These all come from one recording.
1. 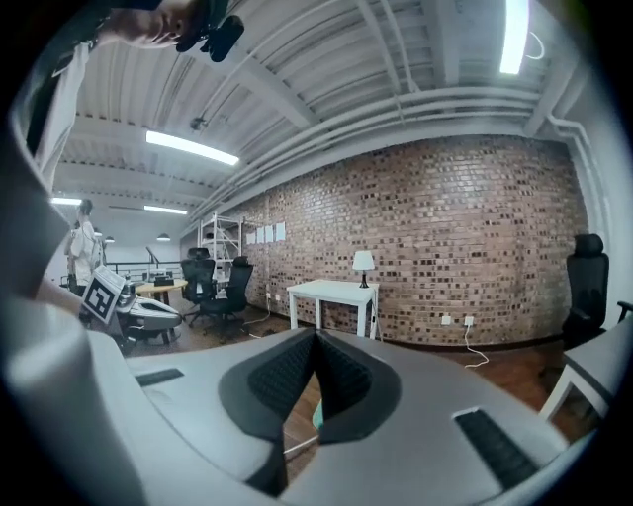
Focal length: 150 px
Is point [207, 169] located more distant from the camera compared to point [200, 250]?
Yes
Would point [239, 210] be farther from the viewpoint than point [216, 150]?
Yes
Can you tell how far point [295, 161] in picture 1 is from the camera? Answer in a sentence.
The camera is separated from point [295, 161] in picture 1 by 2.19 m.
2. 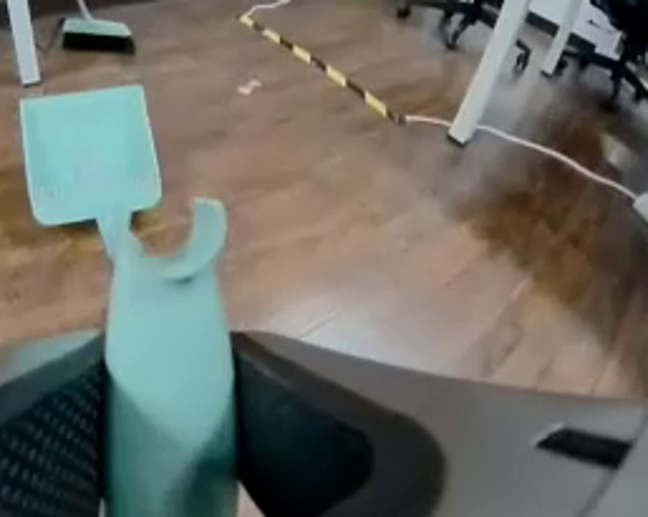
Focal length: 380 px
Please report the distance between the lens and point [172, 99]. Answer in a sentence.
The distance between the lens and point [172, 99] is 0.85 m.
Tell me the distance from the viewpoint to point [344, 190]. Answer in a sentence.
Point [344, 190] has a depth from the camera of 0.82 m.
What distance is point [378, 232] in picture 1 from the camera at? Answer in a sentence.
The depth of point [378, 232] in picture 1 is 1.54 m.
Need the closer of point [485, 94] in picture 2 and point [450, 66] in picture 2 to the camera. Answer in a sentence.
Checking point [485, 94] in picture 2 against point [450, 66] in picture 2, the one with less depth is point [485, 94] in picture 2.
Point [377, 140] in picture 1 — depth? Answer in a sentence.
The distance from the camera to point [377, 140] in picture 1 comes out to 1.49 m.
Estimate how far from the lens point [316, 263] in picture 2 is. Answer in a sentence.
The distance from the camera to point [316, 263] in picture 2 comes out to 0.68 m.
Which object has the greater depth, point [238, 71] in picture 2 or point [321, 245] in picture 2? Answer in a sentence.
Of point [238, 71] in picture 2 and point [321, 245] in picture 2, the one with the larger depth is point [238, 71] in picture 2.
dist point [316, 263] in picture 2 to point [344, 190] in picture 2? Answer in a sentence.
distance from point [316, 263] in picture 2 to point [344, 190] in picture 2 is roughly 0.21 m
